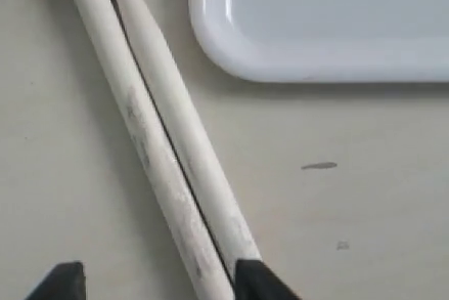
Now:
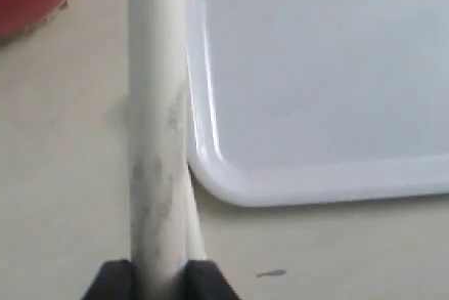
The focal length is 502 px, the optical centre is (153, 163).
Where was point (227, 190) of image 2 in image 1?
[271, 67]
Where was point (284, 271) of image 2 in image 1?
[335, 164]
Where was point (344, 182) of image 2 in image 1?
[418, 60]
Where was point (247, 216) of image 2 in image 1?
[292, 99]
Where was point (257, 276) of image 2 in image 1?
[301, 169]
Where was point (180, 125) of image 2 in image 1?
moved
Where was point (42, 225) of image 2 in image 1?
[53, 101]
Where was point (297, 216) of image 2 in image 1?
[354, 100]
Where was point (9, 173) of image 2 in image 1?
[17, 41]
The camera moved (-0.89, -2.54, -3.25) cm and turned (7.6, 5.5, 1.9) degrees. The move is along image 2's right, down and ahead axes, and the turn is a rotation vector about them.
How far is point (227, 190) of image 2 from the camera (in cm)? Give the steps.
Same point in image 1: (271, 67)
Lens distortion: small
Without the rotation = (271, 67) rotated by (-7.6, -5.5, -1.9) degrees = (218, 133)
Disparity in y = 133 − 190 = -57 px
Pixels from centre = 133 − 163 = -30 px
Depth = (focal length × move down − pixels from centre × move ahead) / disparity = (502 × (-2.54) − (-30) × (-3.25)) / (-57) = (-1275.08 − 97.5) / (-57) = -1372.58 / (-57) = 24.1 cm
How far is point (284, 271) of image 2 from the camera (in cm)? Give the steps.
Same point in image 1: (335, 164)
Lens distortion: small
Without the rotation = (335, 164) rotated by (-7.6, -5.5, -1.9) degrees = (284, 225)
Disparity in y = 225 − 271 = -46 px
Pixels from centre = 225 − 163 = 62 px
Depth = (focal length × move down − pixels from centre × move ahead) / disparity = (502 × (-2.54) − 62 × (-3.25)) / (-46) = (-1275.08 − (-201.5)) / (-46) = -1073.58 / (-46) = 23.3 cm
